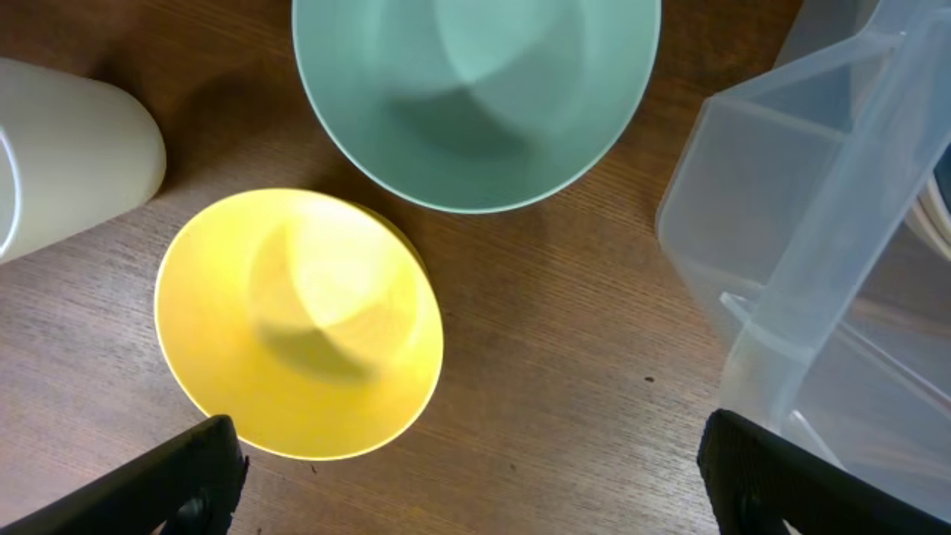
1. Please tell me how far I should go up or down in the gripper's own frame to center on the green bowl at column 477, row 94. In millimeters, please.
up by 48 millimeters
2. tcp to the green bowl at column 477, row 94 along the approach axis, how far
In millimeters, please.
approximately 147 millimeters
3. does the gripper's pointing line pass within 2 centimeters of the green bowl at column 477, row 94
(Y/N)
N
